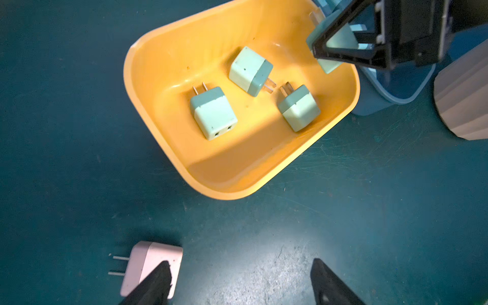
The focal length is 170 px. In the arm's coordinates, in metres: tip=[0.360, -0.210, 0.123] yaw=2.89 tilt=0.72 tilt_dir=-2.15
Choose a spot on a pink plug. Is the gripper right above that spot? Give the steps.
Pink plug: pixel (152, 254)
Going straight down, the gripper lands at: (216, 227)
Offset right in the picture ≈ -0.060 m
Offset up in the picture ≈ -0.014 m
Picture right, in the arm's axes = (cos(yaw), sin(yaw)) = (cos(2.89), sin(2.89)) = (-0.969, 0.249)
Picture up, in the arm's axes = (-sin(yaw), cos(yaw)) = (-0.249, -0.969)
Move = offset right · picture right + offset up · picture up = -0.060 · (-0.969, 0.249) + (-0.014) · (-0.249, -0.969) = (0.062, -0.001) m
Goal = tip + move = (0.360, -0.210) + (0.062, -0.001) = (0.422, -0.211) m
Distance to move = √(0.062² + (-0.001)²) = 0.062 m
Lined up (within 0.02 m)? 0.062 ≥ 0.02, so no
